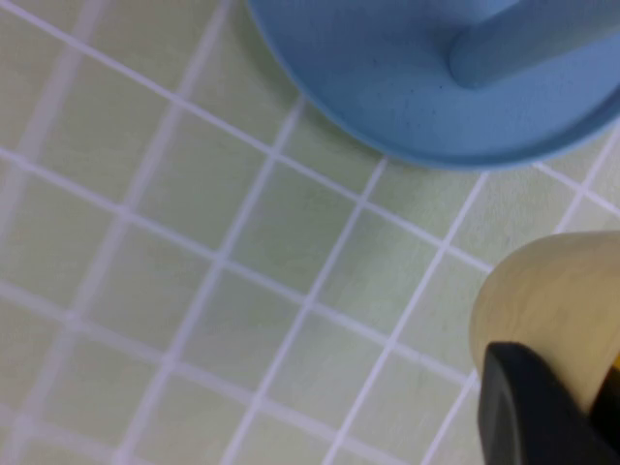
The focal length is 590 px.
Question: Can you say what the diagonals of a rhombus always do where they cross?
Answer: They cross at right angles and cut each other in half.

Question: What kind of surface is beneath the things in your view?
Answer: A tiled surface with pale grout lines

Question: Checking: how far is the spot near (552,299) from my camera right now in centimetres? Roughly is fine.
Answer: About 12 cm

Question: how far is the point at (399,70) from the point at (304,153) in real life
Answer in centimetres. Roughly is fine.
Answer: About 6 cm

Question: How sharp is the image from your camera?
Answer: Rather soft and blurry

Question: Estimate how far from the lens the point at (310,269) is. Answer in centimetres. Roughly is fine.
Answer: About 28 cm

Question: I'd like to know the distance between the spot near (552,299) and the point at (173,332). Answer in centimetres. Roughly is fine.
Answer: About 20 cm

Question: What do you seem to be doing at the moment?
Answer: I seem to be moving a cream-coloured object near a round blue one, though the exact task isn't clear.

